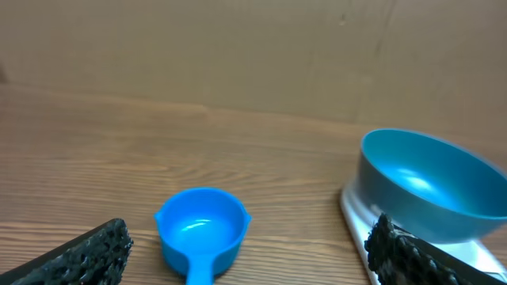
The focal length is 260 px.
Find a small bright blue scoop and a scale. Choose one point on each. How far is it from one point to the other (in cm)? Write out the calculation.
Small bright blue scoop: pixel (203, 218), depth ~ 29.7 cm
Scale: pixel (470, 252), depth ~ 29.4 cm
Difference across the image ~ 31.2 cm
Depth difference = 29.7 - 29.4 = 0.3 cm
Straight-line distance = sqrt(difference across the image**2 + depth difference**2) = sqrt(31.2**2 + 0.3**2) = 31.2 cm
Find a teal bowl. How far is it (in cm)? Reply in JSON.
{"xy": [433, 185], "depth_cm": 35.8}
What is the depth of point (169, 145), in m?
0.442
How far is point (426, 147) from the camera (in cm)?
36.4
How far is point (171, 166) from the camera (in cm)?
39.3
